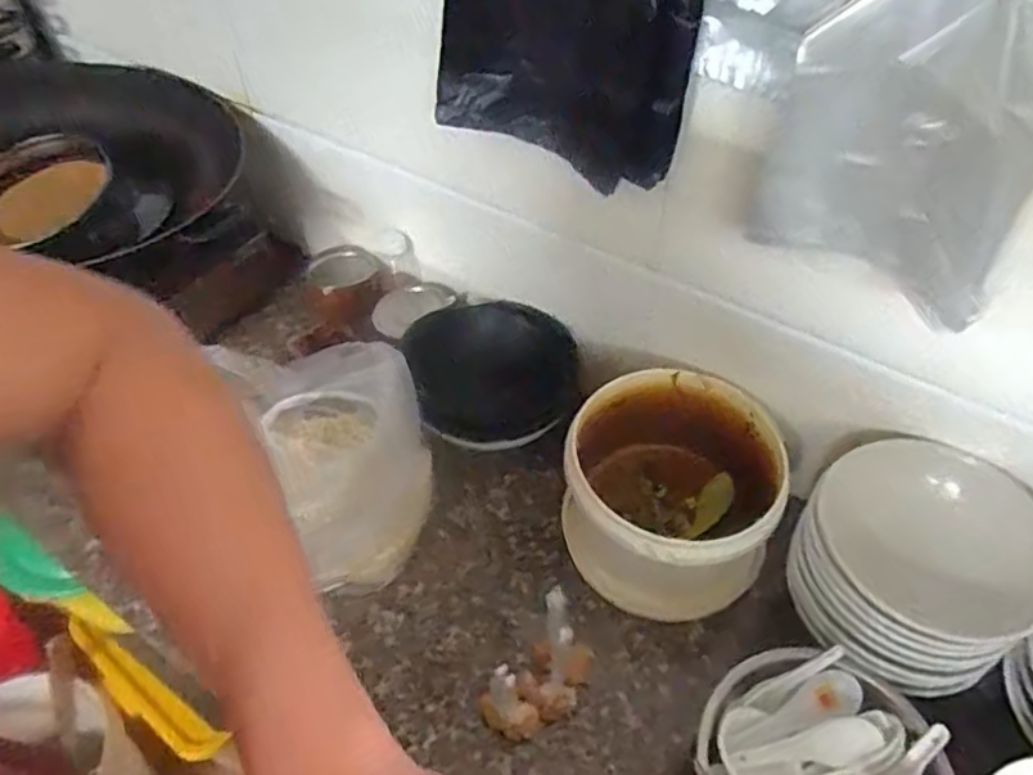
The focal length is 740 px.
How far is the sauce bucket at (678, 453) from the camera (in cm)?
75.6
